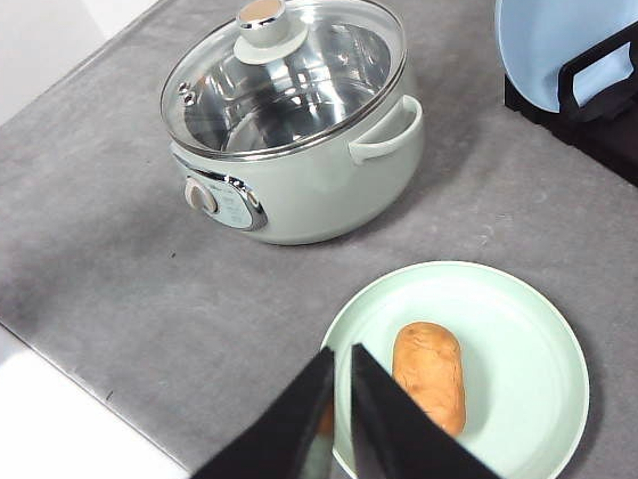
(1) I want to know how far the pale green plate seen at (514, 310) is from the camera. Report lengths in millimetres. No need to be exact.
Solution: 412
(2) Along the optical axis, what's the offset from the orange-brown potato seen at (431, 375) to the blue plate seen at (577, 18)? Report lengths in millimetres. No need to be exact.
Solution: 149
(3) How far from the camera would you say the spot at pixel (152, 415) is? Report lengths in millimetres. No need to be exact.
Solution: 458
(4) the depth at the steamer seen at (310, 189)? Report lengths in millimetres. No need to be exact.
Solution: 443
(5) I'd like the distance from the camera to the spot at pixel (174, 441). Report lengths in millimetres. No need to be exact.
Solution: 437
